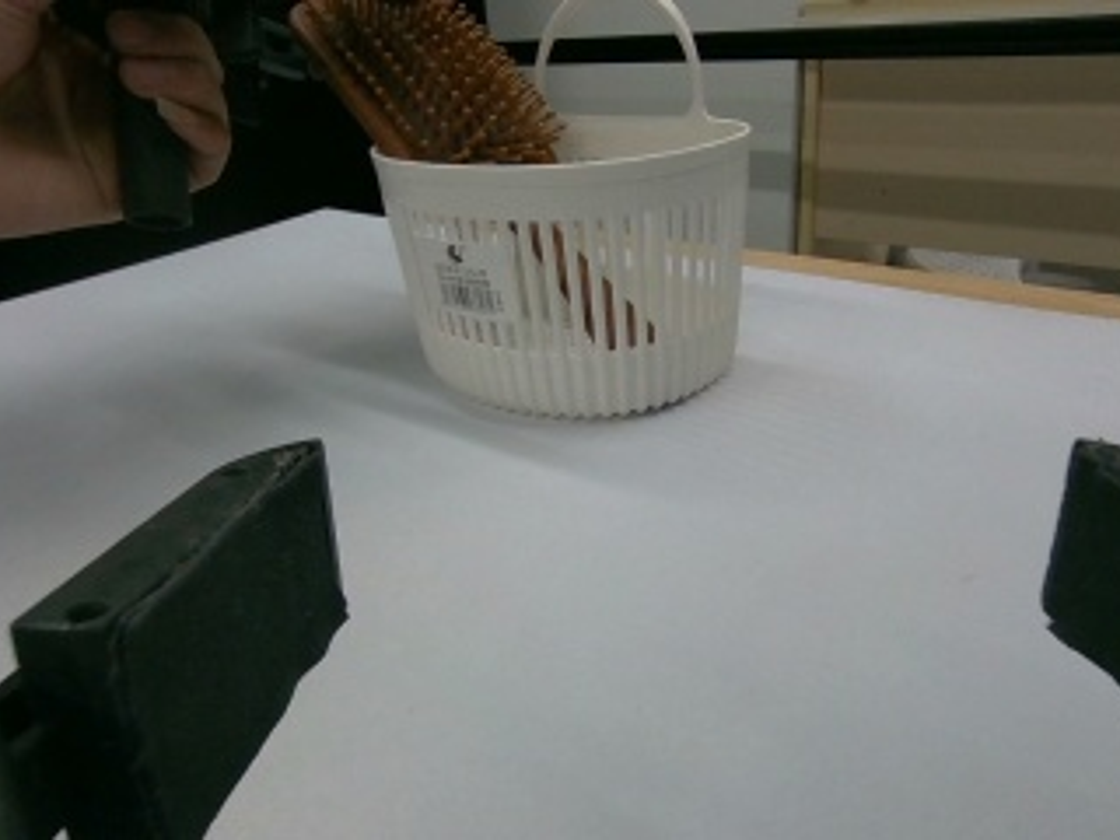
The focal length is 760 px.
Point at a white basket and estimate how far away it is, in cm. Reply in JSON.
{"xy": [575, 253], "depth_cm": 27.1}
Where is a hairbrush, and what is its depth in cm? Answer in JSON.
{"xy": [439, 96], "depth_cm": 31.9}
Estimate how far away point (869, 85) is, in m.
1.332
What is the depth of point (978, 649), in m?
0.191
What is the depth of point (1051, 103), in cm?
119.4
